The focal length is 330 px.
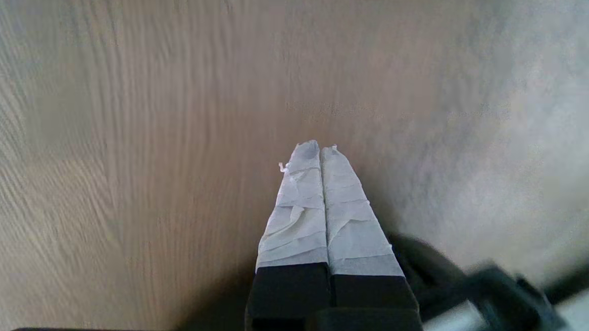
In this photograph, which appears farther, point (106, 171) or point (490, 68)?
point (490, 68)

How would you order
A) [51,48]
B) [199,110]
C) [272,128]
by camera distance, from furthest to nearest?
1. [272,128]
2. [199,110]
3. [51,48]

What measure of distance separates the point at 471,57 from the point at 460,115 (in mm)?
94

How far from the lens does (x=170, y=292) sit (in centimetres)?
41.0

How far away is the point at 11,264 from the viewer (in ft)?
0.957

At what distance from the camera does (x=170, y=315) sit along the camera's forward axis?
1.415 feet

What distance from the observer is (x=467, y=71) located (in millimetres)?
455

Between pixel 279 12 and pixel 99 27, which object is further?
pixel 279 12

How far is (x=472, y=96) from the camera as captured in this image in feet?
1.609

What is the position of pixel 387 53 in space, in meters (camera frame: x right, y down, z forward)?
(0.104, -0.126, 0.370)

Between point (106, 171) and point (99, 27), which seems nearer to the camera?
point (99, 27)

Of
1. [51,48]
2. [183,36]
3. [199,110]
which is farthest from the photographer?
[199,110]

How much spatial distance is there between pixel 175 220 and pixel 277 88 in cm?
17.9

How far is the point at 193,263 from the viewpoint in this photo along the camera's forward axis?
0.401 metres

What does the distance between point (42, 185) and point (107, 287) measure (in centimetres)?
14.9

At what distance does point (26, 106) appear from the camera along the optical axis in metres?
0.235

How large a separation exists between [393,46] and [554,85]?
41.0cm

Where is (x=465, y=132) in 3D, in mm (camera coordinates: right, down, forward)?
(275, -53, 534)

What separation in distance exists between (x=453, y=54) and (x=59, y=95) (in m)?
0.430

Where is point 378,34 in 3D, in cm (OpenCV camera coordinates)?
(8.9, -14.0, 35.1)

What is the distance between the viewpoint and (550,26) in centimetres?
48.7

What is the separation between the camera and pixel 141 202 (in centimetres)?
32.2

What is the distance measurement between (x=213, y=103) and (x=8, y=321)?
30.3cm
